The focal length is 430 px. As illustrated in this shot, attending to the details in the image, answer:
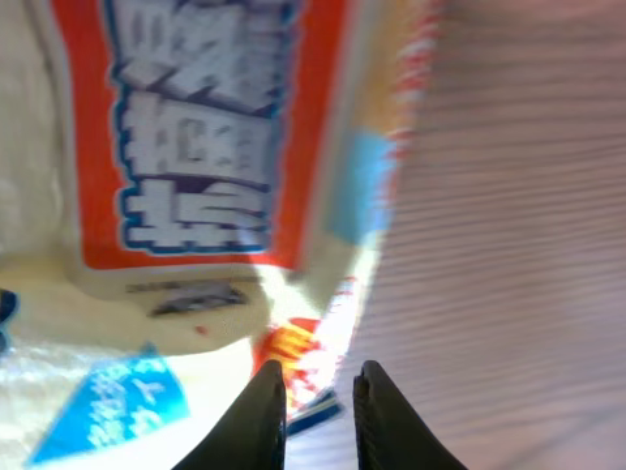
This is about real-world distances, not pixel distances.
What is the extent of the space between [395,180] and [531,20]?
55 mm

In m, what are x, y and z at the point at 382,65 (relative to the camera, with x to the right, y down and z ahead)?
(0.018, -0.044, 0.110)

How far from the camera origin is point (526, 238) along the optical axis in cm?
14.6

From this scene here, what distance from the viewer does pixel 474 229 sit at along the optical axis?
0.14 meters

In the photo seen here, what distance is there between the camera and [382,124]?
0.384ft

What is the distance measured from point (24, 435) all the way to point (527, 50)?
0.607ft

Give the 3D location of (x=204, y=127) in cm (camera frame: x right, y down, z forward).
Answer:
(-2.9, -2.8, 11.2)

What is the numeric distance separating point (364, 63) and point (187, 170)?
0.181ft

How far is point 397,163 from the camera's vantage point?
121mm

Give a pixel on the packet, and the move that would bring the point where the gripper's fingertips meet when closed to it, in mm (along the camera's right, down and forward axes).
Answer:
(157, 157), offset (-41, -55, 18)

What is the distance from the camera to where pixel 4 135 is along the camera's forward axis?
0.341 ft

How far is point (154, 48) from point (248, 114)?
0.03 meters

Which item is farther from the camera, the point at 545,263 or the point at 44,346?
the point at 545,263

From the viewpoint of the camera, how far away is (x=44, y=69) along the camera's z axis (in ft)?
0.32

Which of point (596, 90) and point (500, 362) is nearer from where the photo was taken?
point (596, 90)

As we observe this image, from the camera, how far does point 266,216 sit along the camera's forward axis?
0.415 ft

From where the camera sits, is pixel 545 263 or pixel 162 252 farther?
pixel 545 263

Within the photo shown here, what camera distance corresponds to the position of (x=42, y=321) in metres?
0.12
